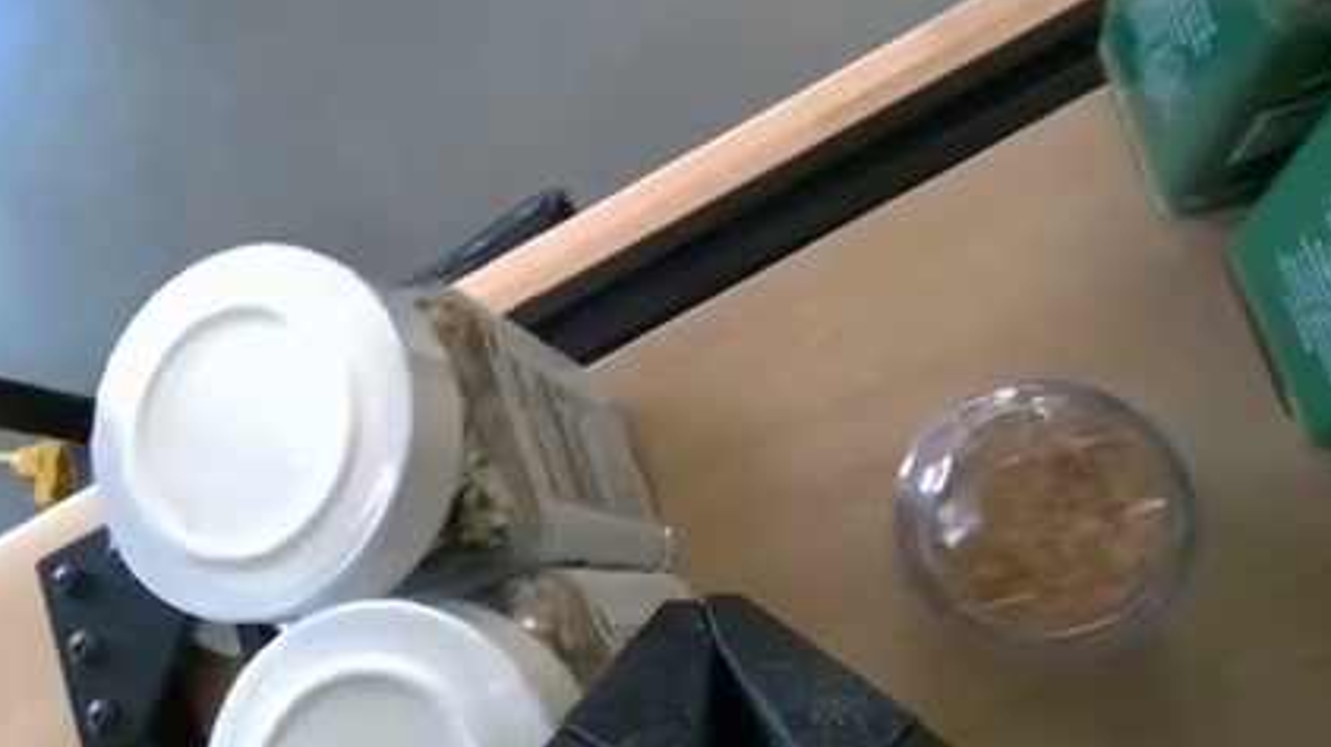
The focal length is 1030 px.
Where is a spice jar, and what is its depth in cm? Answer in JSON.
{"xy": [1048, 512], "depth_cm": 13.3}
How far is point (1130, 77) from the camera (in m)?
0.174
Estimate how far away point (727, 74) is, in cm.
109.4
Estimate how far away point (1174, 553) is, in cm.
13.1
